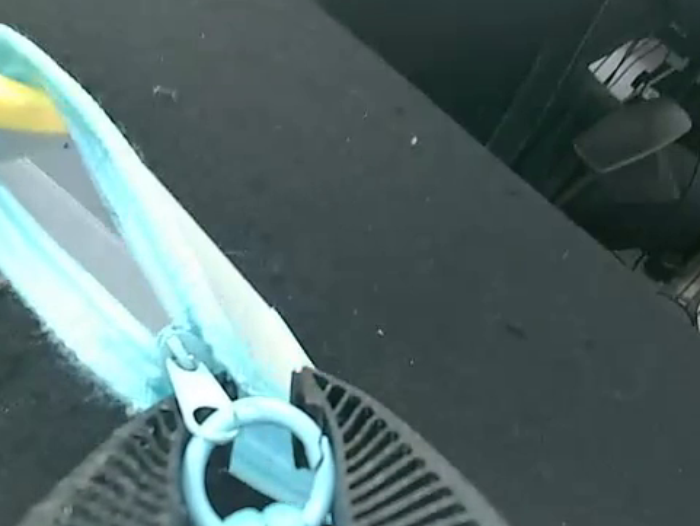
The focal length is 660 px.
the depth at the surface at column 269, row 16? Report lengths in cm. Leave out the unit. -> 51.1
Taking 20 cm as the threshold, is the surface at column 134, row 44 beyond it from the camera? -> Yes
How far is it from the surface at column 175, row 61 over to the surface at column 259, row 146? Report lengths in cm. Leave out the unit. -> 8.9
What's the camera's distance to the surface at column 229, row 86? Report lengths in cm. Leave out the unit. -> 44.8
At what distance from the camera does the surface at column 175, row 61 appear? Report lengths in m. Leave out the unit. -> 0.445
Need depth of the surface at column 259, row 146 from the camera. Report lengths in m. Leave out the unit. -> 0.425
